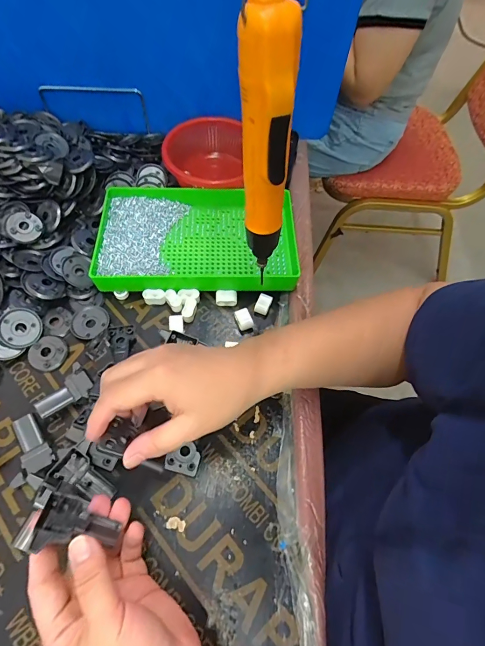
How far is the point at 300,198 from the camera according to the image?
1.718ft

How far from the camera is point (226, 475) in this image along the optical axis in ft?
1.185

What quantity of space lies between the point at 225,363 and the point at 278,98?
183 mm

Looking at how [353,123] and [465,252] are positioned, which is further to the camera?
[465,252]

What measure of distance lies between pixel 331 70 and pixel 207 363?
70.1 cm

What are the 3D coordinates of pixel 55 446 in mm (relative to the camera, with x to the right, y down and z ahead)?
(-186, 122, 367)

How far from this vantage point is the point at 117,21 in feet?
1.589

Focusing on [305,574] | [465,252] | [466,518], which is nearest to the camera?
[466,518]

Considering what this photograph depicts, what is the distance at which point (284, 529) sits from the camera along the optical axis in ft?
1.119

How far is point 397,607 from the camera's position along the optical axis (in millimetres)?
226

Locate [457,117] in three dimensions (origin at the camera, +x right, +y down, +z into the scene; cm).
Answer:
(63.4, -60.5, 107.6)

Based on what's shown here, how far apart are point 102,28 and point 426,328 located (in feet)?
1.864

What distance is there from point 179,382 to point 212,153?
42.0 cm

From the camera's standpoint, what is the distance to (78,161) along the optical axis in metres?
0.470

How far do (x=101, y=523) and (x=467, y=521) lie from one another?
24.9cm

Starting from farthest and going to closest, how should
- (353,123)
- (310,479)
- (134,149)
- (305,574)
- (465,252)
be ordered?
(465,252), (353,123), (134,149), (310,479), (305,574)

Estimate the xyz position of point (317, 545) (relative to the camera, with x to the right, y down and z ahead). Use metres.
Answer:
(0.068, 0.201, 0.333)

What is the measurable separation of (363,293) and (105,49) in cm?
113.0

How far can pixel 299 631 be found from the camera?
12.07 inches

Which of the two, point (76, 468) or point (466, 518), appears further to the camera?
point (76, 468)

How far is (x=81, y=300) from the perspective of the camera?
44.3 centimetres

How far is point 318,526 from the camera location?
0.342m

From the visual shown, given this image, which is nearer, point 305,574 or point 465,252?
point 305,574
